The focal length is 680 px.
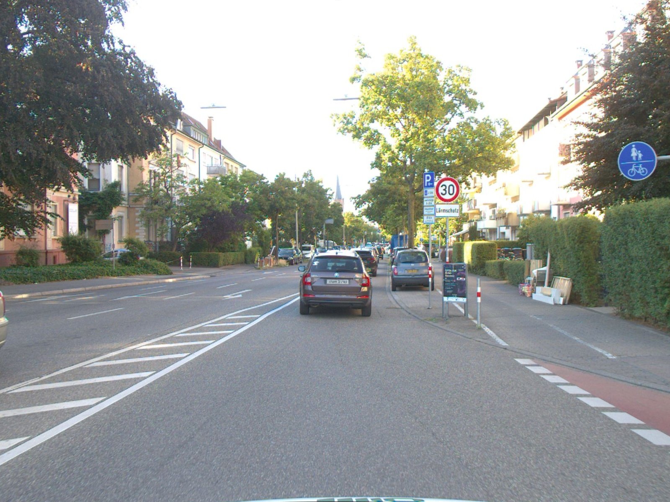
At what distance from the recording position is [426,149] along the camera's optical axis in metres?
27.9

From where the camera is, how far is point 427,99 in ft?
88.9

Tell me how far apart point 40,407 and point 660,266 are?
1106 centimetres

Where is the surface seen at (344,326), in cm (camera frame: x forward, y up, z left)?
(1408, -149, -20)

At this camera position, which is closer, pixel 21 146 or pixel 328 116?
pixel 21 146

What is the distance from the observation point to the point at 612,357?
10.3 m

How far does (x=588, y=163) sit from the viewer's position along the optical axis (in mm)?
23505

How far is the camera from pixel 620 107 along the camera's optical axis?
20927 mm

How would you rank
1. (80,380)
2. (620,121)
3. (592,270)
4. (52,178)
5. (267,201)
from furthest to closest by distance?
(267,201) → (52,178) → (620,121) → (592,270) → (80,380)

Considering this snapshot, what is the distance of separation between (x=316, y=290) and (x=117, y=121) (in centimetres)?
1669

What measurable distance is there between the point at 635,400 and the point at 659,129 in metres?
14.5

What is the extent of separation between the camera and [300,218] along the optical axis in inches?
2999

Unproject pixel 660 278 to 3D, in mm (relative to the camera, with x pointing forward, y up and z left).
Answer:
(12820, -505, -6170)

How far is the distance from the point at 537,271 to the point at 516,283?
5.81 m

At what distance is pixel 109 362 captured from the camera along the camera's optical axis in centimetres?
917

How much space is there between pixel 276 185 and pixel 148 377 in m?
51.2

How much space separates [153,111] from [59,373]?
952 inches

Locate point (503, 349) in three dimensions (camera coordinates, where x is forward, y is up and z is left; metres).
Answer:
(11.26, -1.56, -2.79)

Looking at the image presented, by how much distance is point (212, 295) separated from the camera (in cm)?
2285

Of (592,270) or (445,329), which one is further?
(592,270)

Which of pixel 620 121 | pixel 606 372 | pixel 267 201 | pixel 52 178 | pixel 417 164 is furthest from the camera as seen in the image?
pixel 267 201

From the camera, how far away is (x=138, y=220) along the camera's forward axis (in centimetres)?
5372
